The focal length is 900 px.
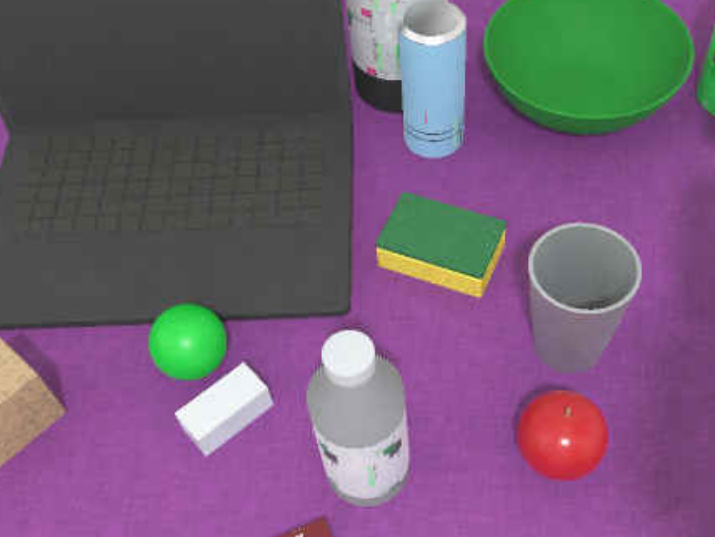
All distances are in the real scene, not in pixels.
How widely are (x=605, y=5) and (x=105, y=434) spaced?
58.2cm

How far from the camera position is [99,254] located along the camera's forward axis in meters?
0.749

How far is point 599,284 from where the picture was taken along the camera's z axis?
0.649 metres

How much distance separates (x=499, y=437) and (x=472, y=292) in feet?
0.406

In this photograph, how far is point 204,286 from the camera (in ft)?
2.367

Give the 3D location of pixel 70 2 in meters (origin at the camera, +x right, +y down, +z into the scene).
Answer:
(-0.232, -0.215, 0.750)

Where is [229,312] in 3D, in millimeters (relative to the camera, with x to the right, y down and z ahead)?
(-100, 35, 705)

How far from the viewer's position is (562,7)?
0.846 meters

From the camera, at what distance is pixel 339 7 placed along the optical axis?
74.6 centimetres

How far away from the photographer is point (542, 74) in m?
0.845

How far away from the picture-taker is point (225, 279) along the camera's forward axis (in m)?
0.724

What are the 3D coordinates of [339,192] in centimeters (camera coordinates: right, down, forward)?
(-1.5, -6.4, 76.8)

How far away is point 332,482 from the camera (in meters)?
0.607

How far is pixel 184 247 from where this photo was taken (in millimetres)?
746
